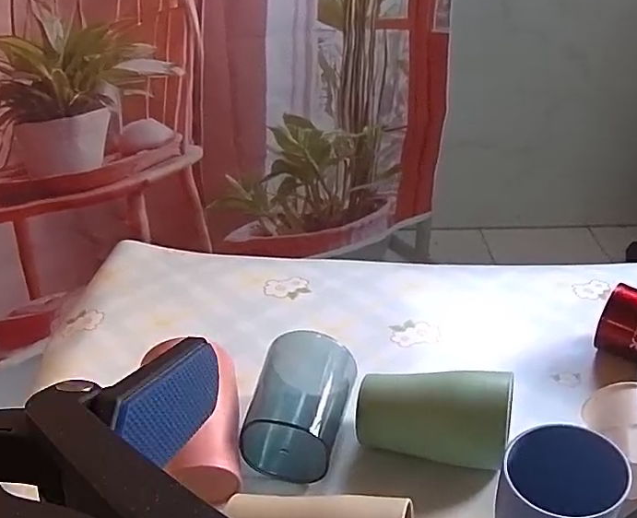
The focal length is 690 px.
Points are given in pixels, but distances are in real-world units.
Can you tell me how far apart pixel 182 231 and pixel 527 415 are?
68.6 centimetres

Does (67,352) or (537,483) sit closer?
(537,483)

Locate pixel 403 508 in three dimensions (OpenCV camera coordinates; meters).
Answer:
(0.042, 0.136, 0.357)

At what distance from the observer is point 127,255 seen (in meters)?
0.704

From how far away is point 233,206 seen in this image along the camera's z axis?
110.3 centimetres

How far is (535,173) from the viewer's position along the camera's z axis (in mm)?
1610

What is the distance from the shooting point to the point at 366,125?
116.6 centimetres

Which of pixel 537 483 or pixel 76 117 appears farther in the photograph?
pixel 76 117

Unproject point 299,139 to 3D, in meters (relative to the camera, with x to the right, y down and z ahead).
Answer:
(-0.033, -0.192, 1.110)

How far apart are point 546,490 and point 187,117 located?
766 millimetres

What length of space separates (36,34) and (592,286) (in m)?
0.714

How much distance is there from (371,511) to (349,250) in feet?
3.033

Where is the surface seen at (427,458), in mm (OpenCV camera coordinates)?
(72, 139, 461)

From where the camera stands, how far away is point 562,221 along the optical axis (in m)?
1.682

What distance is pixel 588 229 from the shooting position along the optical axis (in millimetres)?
1679

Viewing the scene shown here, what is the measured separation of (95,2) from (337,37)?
404 mm

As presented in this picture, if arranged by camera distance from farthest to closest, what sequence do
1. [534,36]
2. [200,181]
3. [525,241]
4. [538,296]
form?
[525,241] > [534,36] > [200,181] > [538,296]

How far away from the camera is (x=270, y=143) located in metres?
1.085

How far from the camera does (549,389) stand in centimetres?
53.1

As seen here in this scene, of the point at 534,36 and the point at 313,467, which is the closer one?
the point at 313,467

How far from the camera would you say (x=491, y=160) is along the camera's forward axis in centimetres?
159.1

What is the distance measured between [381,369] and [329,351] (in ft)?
0.299

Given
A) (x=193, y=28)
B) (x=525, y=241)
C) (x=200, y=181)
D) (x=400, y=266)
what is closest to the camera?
(x=400, y=266)
